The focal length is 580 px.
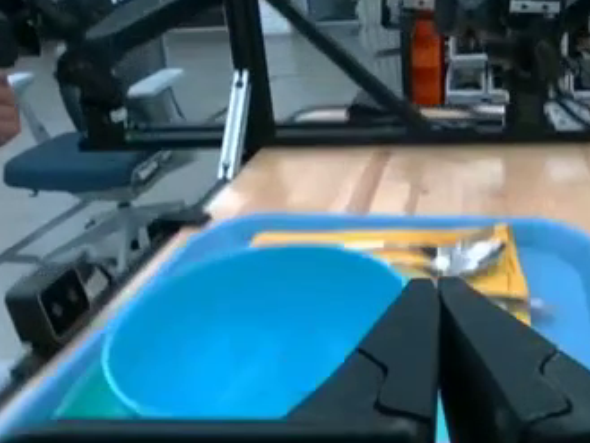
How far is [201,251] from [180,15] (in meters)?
0.429

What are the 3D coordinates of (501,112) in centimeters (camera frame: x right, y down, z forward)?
(28.2, -15.0, 75.6)

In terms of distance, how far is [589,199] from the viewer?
1.774ft

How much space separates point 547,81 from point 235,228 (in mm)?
422

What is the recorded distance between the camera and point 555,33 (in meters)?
0.644

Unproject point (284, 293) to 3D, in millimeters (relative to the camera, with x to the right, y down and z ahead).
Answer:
(-5, 42, 351)

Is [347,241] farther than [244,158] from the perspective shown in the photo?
No

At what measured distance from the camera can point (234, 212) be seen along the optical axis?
0.626m

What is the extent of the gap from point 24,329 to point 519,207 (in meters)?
0.431

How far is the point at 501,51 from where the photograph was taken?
667 mm

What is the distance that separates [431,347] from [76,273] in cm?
42.1

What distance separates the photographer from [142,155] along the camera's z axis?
6.888 feet

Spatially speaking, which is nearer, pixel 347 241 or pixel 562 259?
pixel 562 259

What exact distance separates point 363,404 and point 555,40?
69.4 cm

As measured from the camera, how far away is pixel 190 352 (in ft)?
1.112

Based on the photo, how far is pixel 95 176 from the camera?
77.64 inches

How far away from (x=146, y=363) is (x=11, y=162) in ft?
6.746

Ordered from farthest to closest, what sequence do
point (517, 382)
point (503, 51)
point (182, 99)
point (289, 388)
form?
point (182, 99) > point (503, 51) > point (289, 388) > point (517, 382)

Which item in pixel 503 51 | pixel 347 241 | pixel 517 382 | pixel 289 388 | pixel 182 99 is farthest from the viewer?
pixel 182 99

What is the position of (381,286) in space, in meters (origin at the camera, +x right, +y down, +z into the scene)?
(0.047, 0.035, 0.309)

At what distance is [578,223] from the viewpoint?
49.9 cm

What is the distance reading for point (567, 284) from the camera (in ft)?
1.364

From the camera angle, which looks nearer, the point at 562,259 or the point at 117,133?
the point at 562,259
